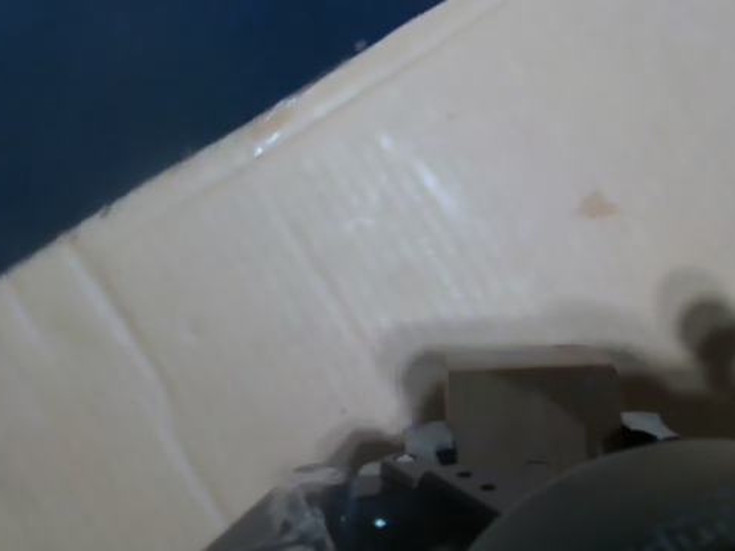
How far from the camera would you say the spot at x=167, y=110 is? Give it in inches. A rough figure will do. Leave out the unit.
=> 11
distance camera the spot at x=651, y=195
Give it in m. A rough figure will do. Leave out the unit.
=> 0.28
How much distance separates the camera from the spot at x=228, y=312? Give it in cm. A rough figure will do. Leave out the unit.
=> 29
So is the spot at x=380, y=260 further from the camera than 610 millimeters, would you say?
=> no
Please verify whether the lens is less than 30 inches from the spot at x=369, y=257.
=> yes
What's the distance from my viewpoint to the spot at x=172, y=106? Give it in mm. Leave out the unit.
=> 291
